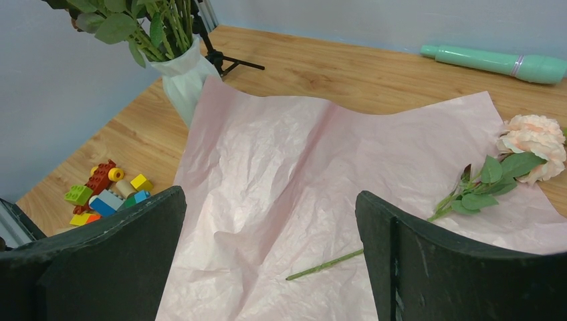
the leaf at 119,26 size along longest axis: 3.5cm
camera proximity the leaf at 119,26 vs the green rose stem at 325,265: the leaf
3D dist the green rose stem at 325,265 to the leaf at 119,26: 36.9cm
